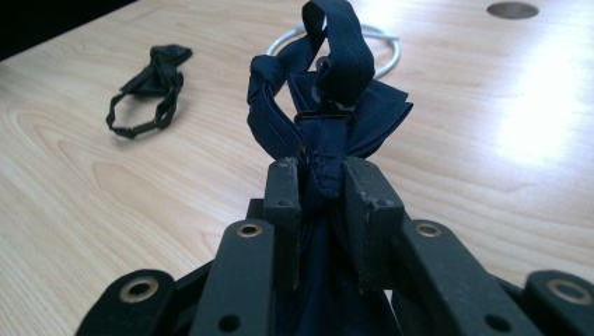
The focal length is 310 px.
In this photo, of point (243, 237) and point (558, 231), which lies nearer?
point (243, 237)

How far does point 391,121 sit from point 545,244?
0.378 feet

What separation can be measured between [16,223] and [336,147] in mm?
237

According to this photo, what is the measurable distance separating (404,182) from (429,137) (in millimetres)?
48

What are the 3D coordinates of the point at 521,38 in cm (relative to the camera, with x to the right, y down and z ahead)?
(21.9, -12.6, 29.3)

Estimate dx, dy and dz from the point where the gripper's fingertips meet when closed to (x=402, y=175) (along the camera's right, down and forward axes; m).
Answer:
(0.060, -0.001, 0.085)

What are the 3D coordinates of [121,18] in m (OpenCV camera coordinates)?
(-0.274, -0.233, 0.472)

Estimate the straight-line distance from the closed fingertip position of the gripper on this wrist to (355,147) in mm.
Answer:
19

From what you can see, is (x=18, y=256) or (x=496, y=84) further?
(x=496, y=84)

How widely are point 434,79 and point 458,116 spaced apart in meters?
0.053

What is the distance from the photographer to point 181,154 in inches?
9.33

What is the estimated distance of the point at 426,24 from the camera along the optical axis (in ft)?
1.103

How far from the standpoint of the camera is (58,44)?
434 millimetres

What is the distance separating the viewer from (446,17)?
0.343 metres

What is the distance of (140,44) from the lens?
394 millimetres

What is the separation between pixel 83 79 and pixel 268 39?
0.711 ft

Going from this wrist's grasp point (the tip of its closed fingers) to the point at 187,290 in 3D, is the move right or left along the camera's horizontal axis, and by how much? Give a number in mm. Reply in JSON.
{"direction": "left", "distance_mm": 32}

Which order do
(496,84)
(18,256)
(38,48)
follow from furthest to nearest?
(38,48), (496,84), (18,256)

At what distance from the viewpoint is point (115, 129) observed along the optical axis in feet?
0.809

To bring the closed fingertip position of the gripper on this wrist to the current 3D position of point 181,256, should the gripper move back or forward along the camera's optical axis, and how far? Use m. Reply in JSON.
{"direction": "forward", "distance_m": 0.064}

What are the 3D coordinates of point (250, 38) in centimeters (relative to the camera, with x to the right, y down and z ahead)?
(-5.5, -15.5, 36.4)

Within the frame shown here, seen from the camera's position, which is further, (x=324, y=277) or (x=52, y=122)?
(x=52, y=122)

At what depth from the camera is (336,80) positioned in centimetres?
10.5

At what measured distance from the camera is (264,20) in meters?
0.396

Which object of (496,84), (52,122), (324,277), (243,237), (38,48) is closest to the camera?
(243,237)

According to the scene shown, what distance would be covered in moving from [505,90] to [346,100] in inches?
7.96

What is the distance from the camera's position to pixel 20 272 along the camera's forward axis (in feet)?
0.598
